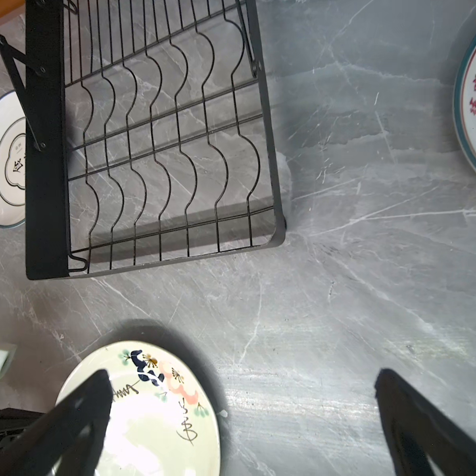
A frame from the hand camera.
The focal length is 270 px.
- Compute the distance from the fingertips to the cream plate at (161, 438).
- ~29.5 centimeters
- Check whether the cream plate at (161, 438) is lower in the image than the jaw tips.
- yes
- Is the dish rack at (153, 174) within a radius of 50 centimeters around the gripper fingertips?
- yes
